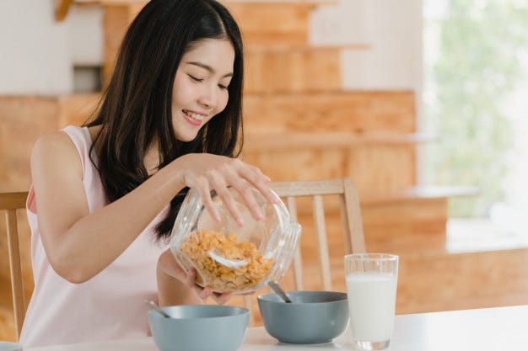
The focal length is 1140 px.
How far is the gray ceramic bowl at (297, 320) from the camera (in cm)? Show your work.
Opposite edges: (260, 316), (349, 316)
Physical span ≈ 12.4 cm
Apparent span = 349 - 260 = 89 px
Distance from the camera = focal length · physical span / apparent span = 1140 · 12.4 / 89 = 158.8 cm
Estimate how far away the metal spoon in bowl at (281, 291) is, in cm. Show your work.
Opposite edges: (269, 281), (290, 303)
Physical span ≈ 4.4 cm
Apparent span = √((290 - 269)² + (303 - 281)²) = 30 px
Distance from the camera = focal length · physical span / apparent span = 1140 · 4.4 / 30 = 167.2 cm
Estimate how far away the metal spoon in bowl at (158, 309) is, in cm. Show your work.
Opposite edges: (146, 299), (167, 318)
Physical span ≈ 3.9 cm
Apparent span = √((167 - 146)² + (318 - 299)²) = 28 px
Distance from the camera = focal length · physical span / apparent span = 1140 · 3.9 / 28 = 158.8 cm
